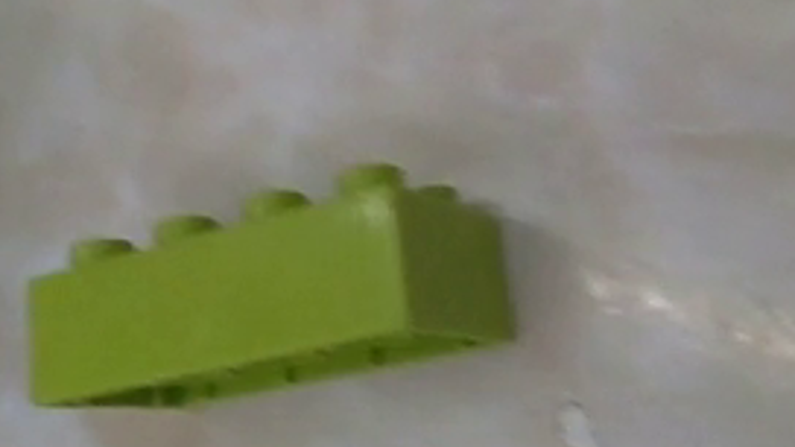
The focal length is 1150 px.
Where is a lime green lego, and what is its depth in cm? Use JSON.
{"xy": [381, 276], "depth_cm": 14.6}
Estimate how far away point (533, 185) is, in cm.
17.5
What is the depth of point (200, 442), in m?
0.191
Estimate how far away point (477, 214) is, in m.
0.170
